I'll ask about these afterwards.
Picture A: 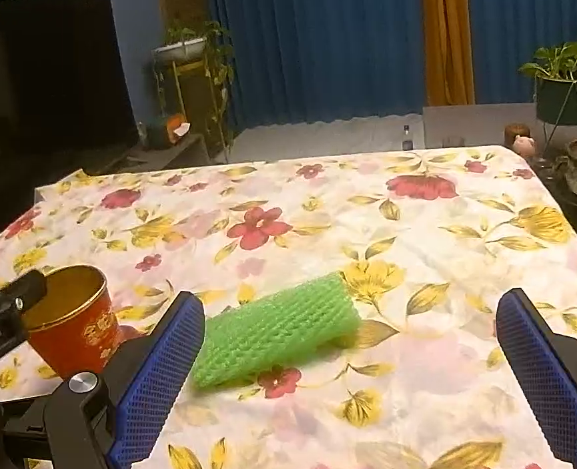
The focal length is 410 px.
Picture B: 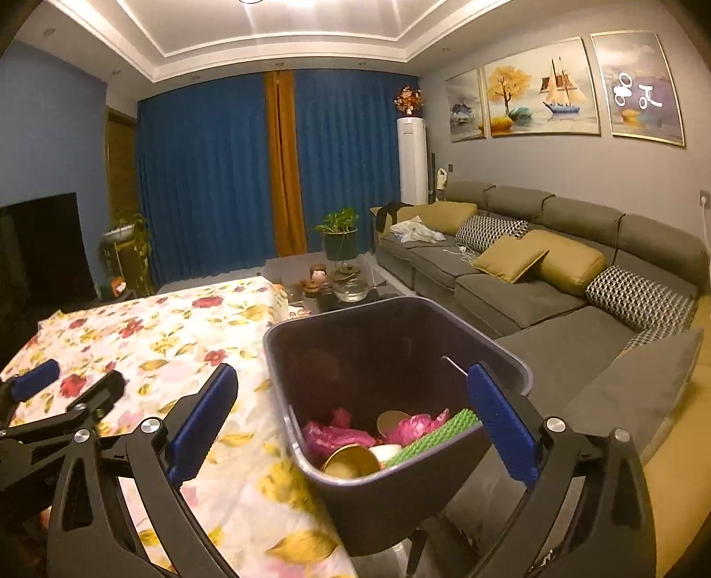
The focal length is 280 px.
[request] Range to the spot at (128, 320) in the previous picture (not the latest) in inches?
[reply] About 13.4 inches
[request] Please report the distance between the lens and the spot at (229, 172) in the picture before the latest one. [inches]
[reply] About 23.6 inches
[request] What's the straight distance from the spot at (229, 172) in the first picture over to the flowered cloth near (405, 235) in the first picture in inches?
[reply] About 12.2 inches
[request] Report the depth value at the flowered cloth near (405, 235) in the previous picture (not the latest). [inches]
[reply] About 14.9 inches
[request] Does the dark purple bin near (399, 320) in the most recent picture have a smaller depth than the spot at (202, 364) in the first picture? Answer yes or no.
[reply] No
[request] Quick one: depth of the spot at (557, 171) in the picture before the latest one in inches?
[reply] About 36.0 inches
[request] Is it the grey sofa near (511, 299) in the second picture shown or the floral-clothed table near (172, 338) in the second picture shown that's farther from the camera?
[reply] The grey sofa
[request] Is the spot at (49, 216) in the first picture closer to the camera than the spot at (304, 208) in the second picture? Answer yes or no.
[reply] Yes
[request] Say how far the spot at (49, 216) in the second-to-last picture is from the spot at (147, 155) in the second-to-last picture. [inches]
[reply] About 56.0 inches
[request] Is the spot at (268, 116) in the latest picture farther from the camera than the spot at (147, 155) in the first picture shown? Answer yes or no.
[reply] Yes
